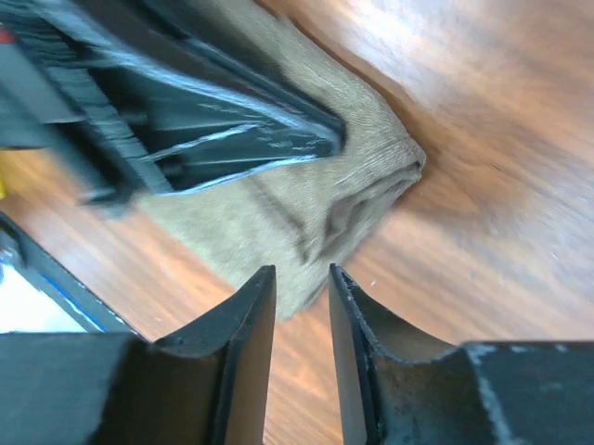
Input: I'm checking: the spot at x=390, y=249 further than 0.3 m from the camera? Write 1 for yes and 0 for no.
Output: 0
Input: How far does the spot at x=66, y=220 lie from the point of view of this shot, in meters? Tell me briefly.
Output: Approximately 0.387 m.
Input: The spot at x=119, y=39 closer than the spot at x=404, y=108? Write 1 for yes and 0 for no.
Output: 1
Input: What's the length of the vector from the spot at x=404, y=108 to the spot at x=390, y=249, in meters? Tell me briefly.
Output: About 0.071 m.
Input: Does the spot at x=442, y=96 lie beyond 0.06 m of the camera? Write 1 for yes and 0 for no.
Output: 1
